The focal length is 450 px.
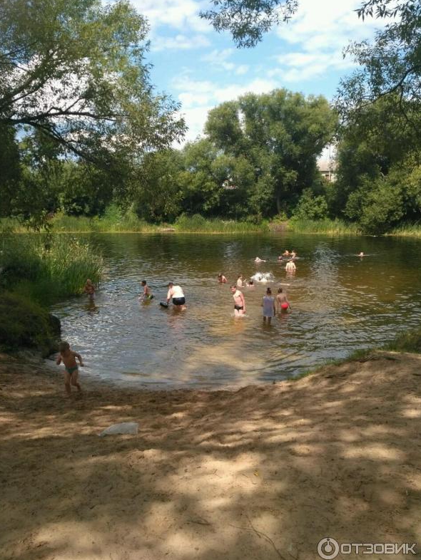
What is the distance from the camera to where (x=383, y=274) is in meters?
30.8

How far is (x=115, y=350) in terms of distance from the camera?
14.7 m

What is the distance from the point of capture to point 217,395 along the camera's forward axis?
9.50 m

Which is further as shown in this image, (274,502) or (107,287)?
(107,287)

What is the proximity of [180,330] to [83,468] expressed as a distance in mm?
12321

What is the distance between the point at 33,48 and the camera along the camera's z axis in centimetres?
1248

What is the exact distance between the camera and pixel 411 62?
10908mm

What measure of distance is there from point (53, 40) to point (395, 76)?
947 centimetres

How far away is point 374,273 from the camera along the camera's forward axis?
3125 cm

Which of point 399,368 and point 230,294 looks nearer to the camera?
point 399,368

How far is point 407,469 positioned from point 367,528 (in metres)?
0.95

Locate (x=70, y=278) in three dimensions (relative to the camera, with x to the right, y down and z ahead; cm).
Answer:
(-738, -6, 2374)

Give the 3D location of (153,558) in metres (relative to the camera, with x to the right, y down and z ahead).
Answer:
(-0.43, 2.11, 3.39)

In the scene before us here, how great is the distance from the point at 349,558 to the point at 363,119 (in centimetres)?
1225

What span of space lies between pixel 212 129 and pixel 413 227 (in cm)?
3530

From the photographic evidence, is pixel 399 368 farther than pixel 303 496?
Yes

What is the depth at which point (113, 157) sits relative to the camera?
14029 mm

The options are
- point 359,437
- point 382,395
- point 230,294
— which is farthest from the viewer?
point 230,294

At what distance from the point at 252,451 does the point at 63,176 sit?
1223 cm

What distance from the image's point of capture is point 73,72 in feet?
43.9

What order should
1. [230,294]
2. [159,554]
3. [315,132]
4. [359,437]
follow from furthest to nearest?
[315,132]
[230,294]
[359,437]
[159,554]

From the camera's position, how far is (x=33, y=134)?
1425 cm

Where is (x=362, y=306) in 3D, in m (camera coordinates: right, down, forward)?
(7.11, 1.26, 21.16)
